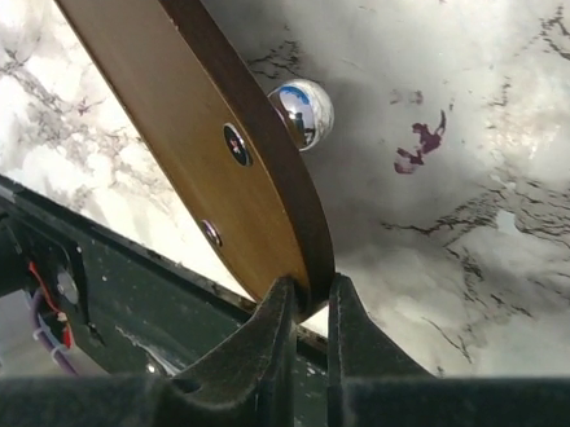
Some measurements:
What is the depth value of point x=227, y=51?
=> 127 millimetres.
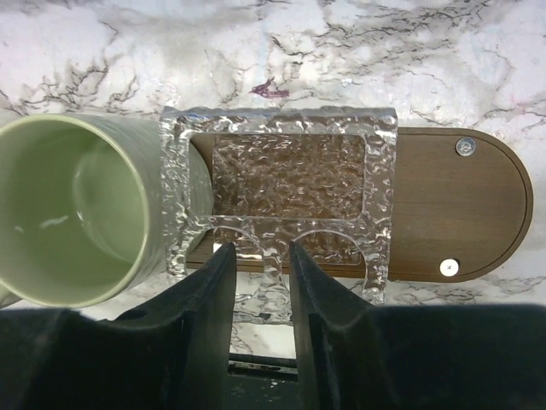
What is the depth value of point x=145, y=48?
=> 249 millimetres.
